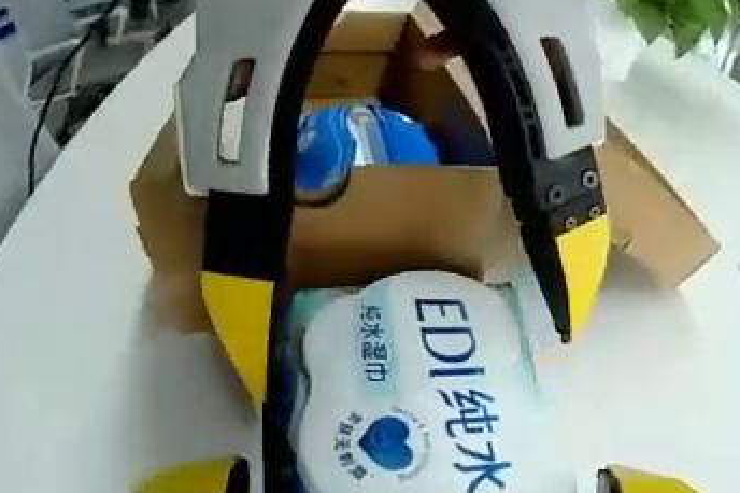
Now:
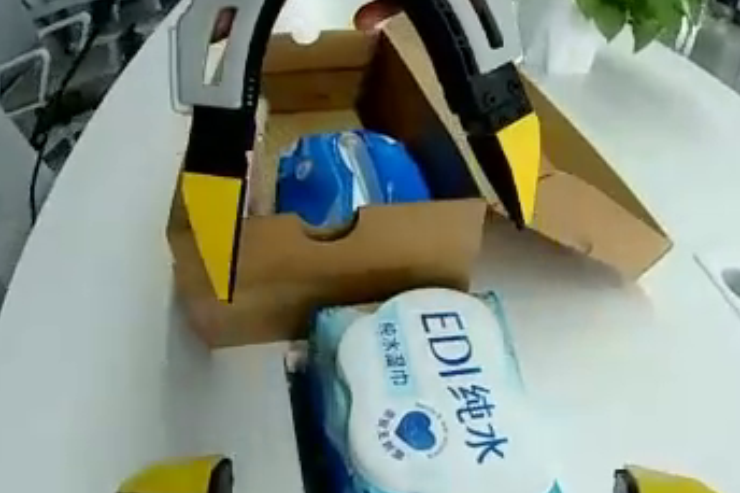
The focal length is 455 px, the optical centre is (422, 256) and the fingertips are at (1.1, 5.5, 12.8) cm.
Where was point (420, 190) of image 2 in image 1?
[430, 161]
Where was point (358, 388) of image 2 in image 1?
[320, 381]
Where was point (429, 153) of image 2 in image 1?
[446, 129]
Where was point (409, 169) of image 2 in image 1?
[423, 146]
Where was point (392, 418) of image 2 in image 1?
[358, 424]
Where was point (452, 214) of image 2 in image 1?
[463, 183]
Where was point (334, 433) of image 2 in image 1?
[291, 437]
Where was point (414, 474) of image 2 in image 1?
out of view
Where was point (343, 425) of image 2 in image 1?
[296, 426]
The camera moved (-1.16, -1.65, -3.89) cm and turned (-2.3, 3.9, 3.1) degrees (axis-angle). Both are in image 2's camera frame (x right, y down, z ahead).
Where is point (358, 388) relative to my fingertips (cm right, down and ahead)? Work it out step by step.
Same point in image 1: (320, 381)
Lens distortion: small
With the camera's turn undone = (320, 381) rotated by (2.3, -3.9, -3.1) degrees = (295, 370)
Disparity in x = 295 - 358 = -63 px
Pixels from centre = 295 - 422 = -127 px
Depth = (focal length * move right - pixels from centre * move ahead) / disparity = (455 * (-1.16) - (-127) * (-3.89)) / (-63) = (-527.8 - 494.03) / (-63) = -1021.83 / (-63) = 16.2 cm
Right of the camera: about -2.4 cm
Down from the camera: about 4.9 cm
From the fingertips = (right, down, depth) - fingertips = (-2.4, 4.9, 16.2) - (1.1, 5.5, 12.8) = (-3.5, -0.6, 3.4) cm
Between the fingers? no
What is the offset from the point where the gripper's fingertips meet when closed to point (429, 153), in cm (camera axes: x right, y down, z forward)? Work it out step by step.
Same point in image 1: (446, 129)
Lens distortion: small
With the camera's turn undone = (446, 129) rotated by (2.3, -3.9, -3.1) degrees = (408, 109)
Disparity in y = 109 - 153 = -44 px
Pixels from centre = 109 - 256 = -147 px
Depth = (focal length * move down - pixels from centre * move ahead) / disparity = (455 * (-1.65) - (-147) * (-3.89)) / (-44) = (-750.75 - 571.83) / (-44) = -1322.58 / (-44) = 30.1 cm
Right of the camera = (x - centre x) * depth / focal length = (429 - 422) * 30.1 / 455 = 0.5 cm
Down from the camera = (y - centre y) * depth / focal length = (153 - 256) * 30.1 / 455 = -6.8 cm
From the fingertips = (right, down, depth) - fingertips = (0.5, -6.8, 30.1) - (1.1, 5.5, 12.8) = (-0.6, -12.3, 17.3) cm
Between the fingers? no
